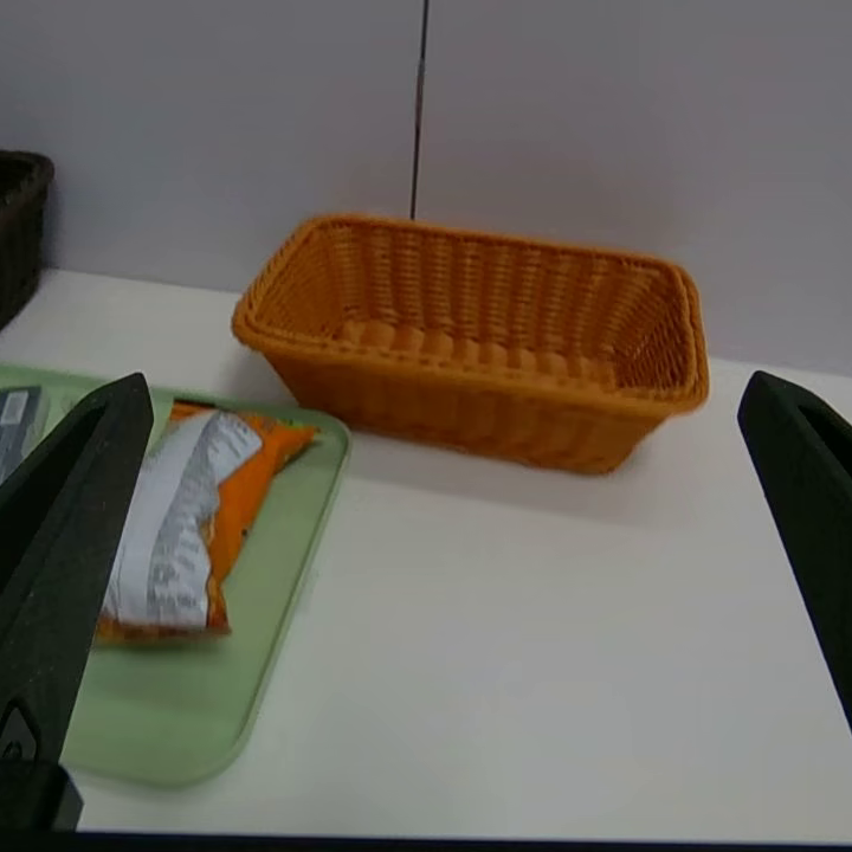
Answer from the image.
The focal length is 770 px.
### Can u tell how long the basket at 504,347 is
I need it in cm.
About 29cm

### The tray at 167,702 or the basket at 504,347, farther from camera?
The basket

